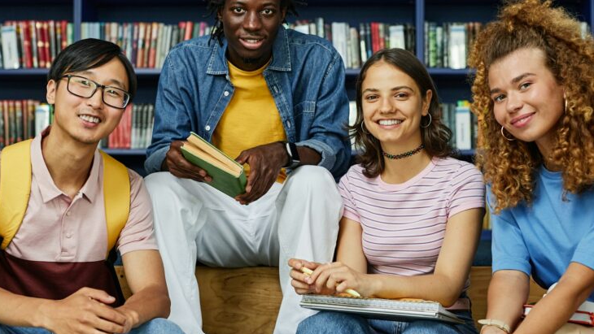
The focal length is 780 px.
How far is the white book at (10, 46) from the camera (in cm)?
392.4
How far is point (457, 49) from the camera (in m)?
3.900
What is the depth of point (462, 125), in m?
3.934
